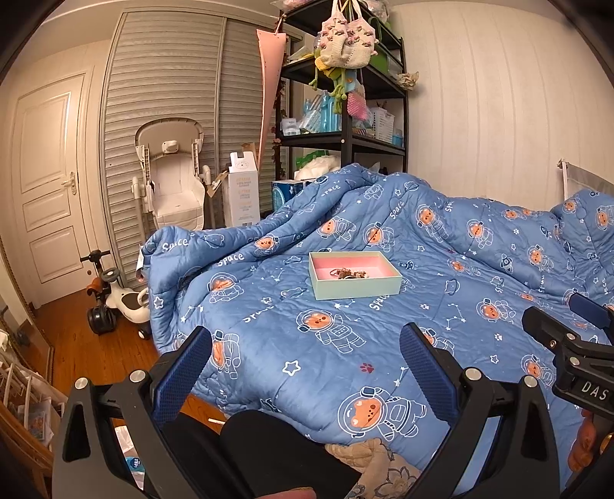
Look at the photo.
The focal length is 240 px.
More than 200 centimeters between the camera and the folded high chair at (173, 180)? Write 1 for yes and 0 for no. 0
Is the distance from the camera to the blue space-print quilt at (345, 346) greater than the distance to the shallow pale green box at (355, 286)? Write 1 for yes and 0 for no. 0
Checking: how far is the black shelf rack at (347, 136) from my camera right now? 92.5 centimeters.
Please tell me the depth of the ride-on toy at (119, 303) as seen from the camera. 110.3 centimeters.
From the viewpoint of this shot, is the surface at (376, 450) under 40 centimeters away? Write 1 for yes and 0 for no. 1
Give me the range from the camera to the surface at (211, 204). 145.6 centimeters.
